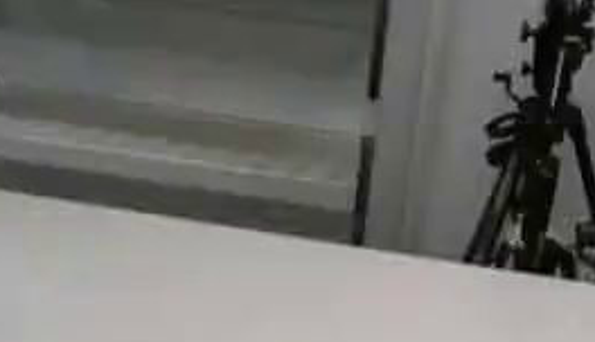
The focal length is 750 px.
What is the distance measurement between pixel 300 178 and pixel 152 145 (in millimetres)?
308

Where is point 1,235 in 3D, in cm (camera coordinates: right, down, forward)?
(-22.8, 5.2, 63.1)

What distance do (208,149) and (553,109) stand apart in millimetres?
571

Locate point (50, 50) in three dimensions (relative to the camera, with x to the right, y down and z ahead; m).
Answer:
(-0.481, -0.236, 1.618)

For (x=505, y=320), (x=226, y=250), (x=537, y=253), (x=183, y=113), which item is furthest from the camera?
(x=183, y=113)

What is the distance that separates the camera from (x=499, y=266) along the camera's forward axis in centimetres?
111.8

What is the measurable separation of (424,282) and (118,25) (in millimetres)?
1137

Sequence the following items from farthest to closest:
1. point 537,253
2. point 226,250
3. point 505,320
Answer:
1. point 537,253
2. point 226,250
3. point 505,320

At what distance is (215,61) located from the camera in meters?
1.523

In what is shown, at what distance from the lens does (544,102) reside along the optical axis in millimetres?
1116

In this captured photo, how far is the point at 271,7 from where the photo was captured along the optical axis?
1.472 metres

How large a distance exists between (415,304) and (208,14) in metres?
1.076

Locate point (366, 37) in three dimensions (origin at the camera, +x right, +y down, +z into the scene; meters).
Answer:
(0.134, -0.250, 1.427)

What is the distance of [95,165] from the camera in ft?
3.967

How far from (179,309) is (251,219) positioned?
3.354ft

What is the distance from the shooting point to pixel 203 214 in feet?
5.123

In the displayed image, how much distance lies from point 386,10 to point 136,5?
0.740 metres

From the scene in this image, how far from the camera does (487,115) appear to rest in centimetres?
155.6

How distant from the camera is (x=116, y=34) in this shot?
1.572 m

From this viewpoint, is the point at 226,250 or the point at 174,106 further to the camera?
the point at 174,106

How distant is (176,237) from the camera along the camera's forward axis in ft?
2.142

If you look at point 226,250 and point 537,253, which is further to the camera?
point 537,253
